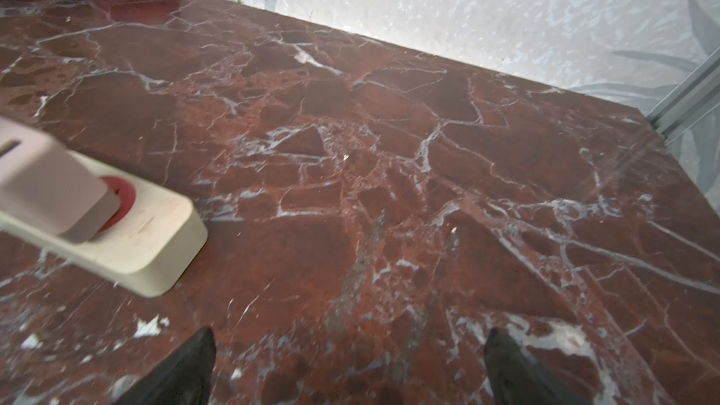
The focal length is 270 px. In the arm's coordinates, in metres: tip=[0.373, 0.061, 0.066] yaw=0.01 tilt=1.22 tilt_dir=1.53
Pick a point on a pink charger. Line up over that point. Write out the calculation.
Pink charger: pixel (36, 180)
Spot straight below the gripper: (335, 374)
Gap right in the picture ≈ -0.124 m
Gap up in the picture ≈ 0.042 m
Picture right, in the arm's axes = (cos(yaw), sin(yaw)) = (cos(0.01), sin(0.01)) = (1.000, 0.010)
Picture up, in the arm's axes = (-sin(yaw), cos(yaw)) = (-0.010, 1.000)
Move = gap right · picture right + gap up · picture up = -0.124 · (1.000, 0.010) + 0.042 · (-0.010, 1.000) = (-0.124, 0.041) m
New position = tip + move = (0.373, 0.061) + (-0.124, 0.041) = (0.249, 0.102) m
Length of the move = √((-0.124)² + 0.041²) = 0.131 m
Lined up before moving (within 0.02 m)? 0.131 ≥ 0.02, so no
